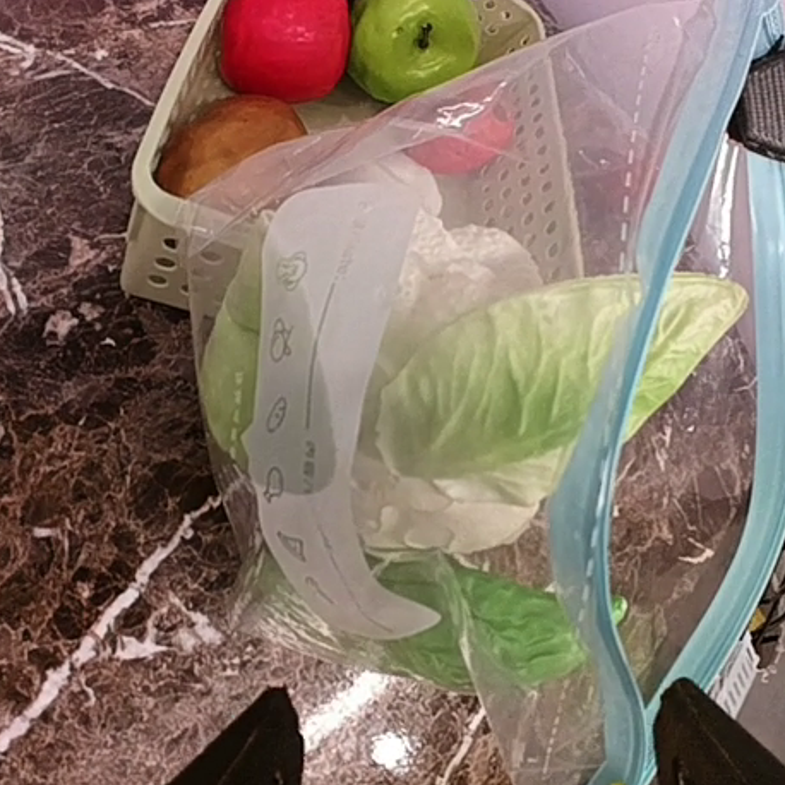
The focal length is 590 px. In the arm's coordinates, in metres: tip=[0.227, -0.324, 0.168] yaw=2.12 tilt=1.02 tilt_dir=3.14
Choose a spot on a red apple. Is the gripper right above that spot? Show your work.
Red apple: pixel (285, 38)
Where the gripper would land: (223, 662)
Error right in the image ≈ -0.039 m (measured parallel to the ground, though from here the point appears right of the landing spot)
Error up in the image ≈ 0.266 m
Image right, in the arm's axes = (cos(yaw), sin(yaw)) = (cos(2.12), sin(2.12)) = (-0.522, 0.853)
Image up, in the arm's axes = (-sin(yaw), cos(yaw)) = (-0.853, -0.522)
Move = error right · image right + error up · image up = -0.039 · (-0.522, 0.853) + 0.266 · (-0.853, -0.522) = (-0.207, -0.172) m
New position = tip + move = (0.227, -0.324) + (-0.207, -0.172) = (0.020, -0.496) m
Length of the move = √((-0.207)² + (-0.172)²) = 0.269 m
Lined up (within 0.02 m)? 0.269 ≥ 0.02, so no
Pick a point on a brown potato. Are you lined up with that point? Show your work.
Brown potato: pixel (235, 127)
Where the gripper would land: (223, 662)
Error right in the image ≈ -0.045 m (measured parallel to the ground, though from here the point appears right of the landing spot)
Error up in the image ≈ 0.201 m
Image right, in the arm's axes = (cos(yaw), sin(yaw)) = (cos(2.12), sin(2.12)) = (-0.522, 0.853)
Image up, in the arm's axes = (-sin(yaw), cos(yaw)) = (-0.853, -0.522)
Move = error right · image right + error up · image up = -0.045 · (-0.522, 0.853) + 0.201 · (-0.853, -0.522) = (-0.148, -0.143) m
New position = tip + move = (0.227, -0.324) + (-0.148, -0.143) = (0.079, -0.467) m
Length of the move = √((-0.148)² + (-0.143)²) = 0.206 m
Lined up (within 0.02 m)? 0.206 ≥ 0.02, so no
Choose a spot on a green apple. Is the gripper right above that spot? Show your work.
Green apple: pixel (415, 38)
Where the gripper would land: (223, 662)
Error right in the image ≈ 0.020 m
Error up in the image ≈ 0.288 m
Image right, in the arm's axes = (cos(yaw), sin(yaw)) = (cos(2.12), sin(2.12)) = (-0.522, 0.853)
Image up, in the arm's axes = (-sin(yaw), cos(yaw)) = (-0.853, -0.522)
Move = error right · image right + error up · image up = 0.020 · (-0.522, 0.853) + 0.288 · (-0.853, -0.522) = (-0.256, -0.133) m
New position = tip + move = (0.227, -0.324) + (-0.256, -0.133) = (-0.029, -0.457) m
Length of the move = √((-0.256)² + (-0.133)²) = 0.288 m
Lined up (within 0.02 m)? 0.288 ≥ 0.02, so no
